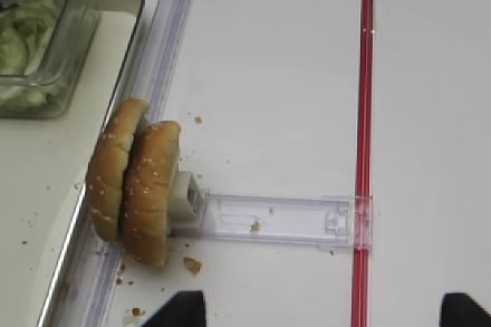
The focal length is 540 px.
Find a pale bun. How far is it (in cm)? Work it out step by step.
Pixel: (106, 166)
Edge pixels: (97, 233), (126, 100)
Apparent size = √((126 − 97)² + (233 − 100)²) = 136 px
Real size ≈ 7.8 cm
Depth = focal length × real size / apparent size = 540 × 7.8 / 136 = 31.0 cm
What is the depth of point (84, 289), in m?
0.349
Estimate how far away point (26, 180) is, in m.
0.388
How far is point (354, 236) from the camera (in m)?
0.370
